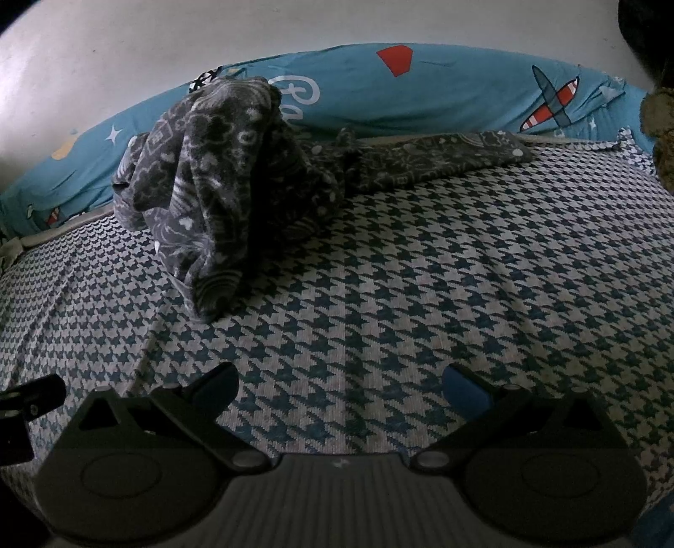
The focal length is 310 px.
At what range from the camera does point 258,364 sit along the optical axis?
0.222 metres

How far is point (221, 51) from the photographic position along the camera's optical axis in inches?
16.70

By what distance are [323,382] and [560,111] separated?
62.8 centimetres

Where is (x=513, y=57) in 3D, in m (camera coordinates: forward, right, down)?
(0.376, 0.316, -0.428)

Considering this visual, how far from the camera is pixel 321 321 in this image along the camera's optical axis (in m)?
0.242

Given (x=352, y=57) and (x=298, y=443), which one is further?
(x=352, y=57)

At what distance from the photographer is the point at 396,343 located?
0.217 meters

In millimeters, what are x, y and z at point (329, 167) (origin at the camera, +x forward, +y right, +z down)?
(343, -11, -147)

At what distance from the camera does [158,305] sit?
0.282m

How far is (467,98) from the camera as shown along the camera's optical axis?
420 millimetres

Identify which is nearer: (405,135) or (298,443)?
(298,443)

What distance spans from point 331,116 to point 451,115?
7.85 inches

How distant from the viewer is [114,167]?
0.458 meters

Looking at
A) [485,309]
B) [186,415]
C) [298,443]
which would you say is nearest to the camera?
[186,415]

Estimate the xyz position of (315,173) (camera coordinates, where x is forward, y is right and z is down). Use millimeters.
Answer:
(290, -22, -118)

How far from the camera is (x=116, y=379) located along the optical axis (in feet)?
0.739

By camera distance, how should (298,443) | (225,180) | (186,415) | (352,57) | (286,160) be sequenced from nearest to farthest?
(186,415) < (298,443) < (225,180) < (286,160) < (352,57)

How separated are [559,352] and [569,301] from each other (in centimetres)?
5.7

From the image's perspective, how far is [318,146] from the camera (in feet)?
1.278

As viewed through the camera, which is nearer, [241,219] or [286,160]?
[241,219]

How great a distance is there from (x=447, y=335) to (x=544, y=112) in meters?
0.517

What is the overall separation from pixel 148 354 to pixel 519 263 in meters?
0.342

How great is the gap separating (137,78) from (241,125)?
0.521 m
